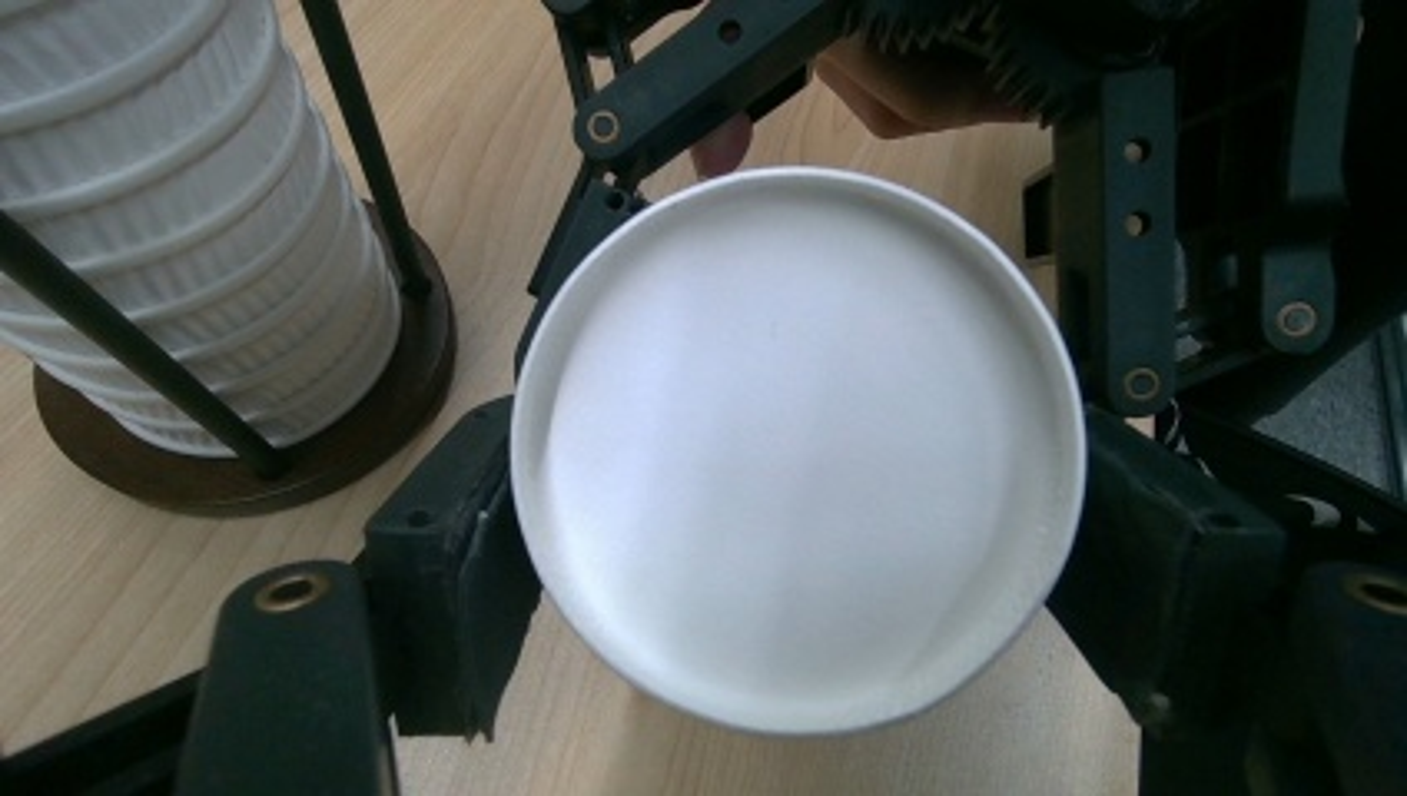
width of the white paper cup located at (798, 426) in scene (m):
0.06
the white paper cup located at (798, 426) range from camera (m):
0.07
